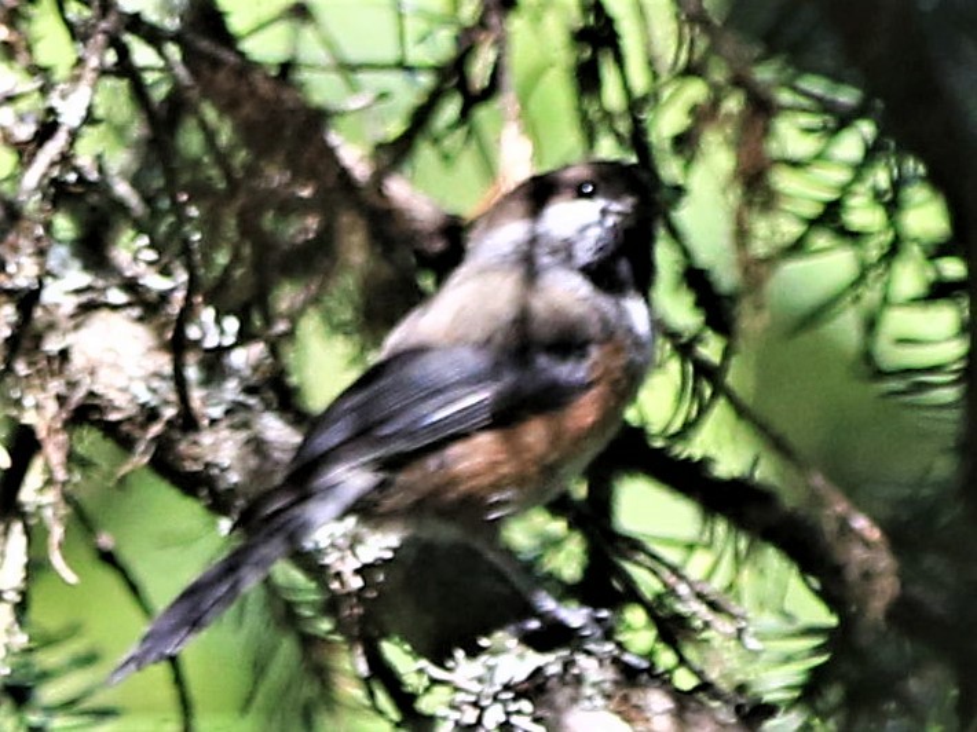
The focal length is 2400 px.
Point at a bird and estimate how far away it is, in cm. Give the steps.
Pixel: (468, 391)
Edges: (109, 680), (658, 213)
Apparent size = √((658 - 109)² + (680 - 213)²) = 721 px
Actual size ≈ 12.8 cm
Depth = focal length · actual size / apparent size = 2400 · 12.8 / 721 = 42.6 cm
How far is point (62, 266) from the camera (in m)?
0.441
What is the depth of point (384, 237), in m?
0.429
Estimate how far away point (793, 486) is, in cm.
40.5
